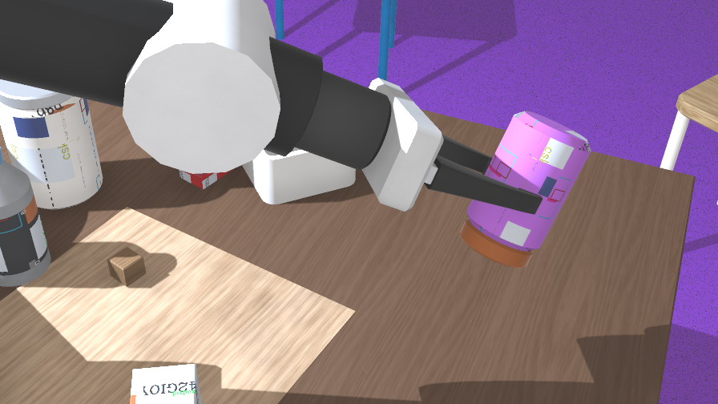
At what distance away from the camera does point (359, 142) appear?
1.845 ft

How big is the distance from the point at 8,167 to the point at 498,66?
2.18m

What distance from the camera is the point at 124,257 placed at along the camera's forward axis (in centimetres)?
80.7

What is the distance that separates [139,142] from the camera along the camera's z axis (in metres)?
0.52

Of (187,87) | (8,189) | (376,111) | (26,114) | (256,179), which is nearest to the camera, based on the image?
(187,87)

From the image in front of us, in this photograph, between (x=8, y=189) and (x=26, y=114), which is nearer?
(x=8, y=189)

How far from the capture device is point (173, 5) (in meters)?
0.53

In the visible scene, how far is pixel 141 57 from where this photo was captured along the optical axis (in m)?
0.49

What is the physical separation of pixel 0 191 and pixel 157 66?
0.34m

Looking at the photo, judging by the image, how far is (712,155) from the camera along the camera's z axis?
237.6 cm

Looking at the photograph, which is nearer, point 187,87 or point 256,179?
point 187,87

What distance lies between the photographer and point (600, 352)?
76.4 centimetres

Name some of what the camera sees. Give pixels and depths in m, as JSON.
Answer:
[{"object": "block", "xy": [127, 266], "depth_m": 0.798}, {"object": "jar", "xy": [533, 169], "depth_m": 0.595}]

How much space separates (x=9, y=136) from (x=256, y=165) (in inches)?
10.00

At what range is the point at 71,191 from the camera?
886 millimetres

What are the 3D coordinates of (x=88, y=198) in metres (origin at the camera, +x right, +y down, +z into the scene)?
(-0.296, -0.004, 0.907)

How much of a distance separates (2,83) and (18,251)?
17.4 cm

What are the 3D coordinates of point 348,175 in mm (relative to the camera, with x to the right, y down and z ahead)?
(-12, -30, 938)
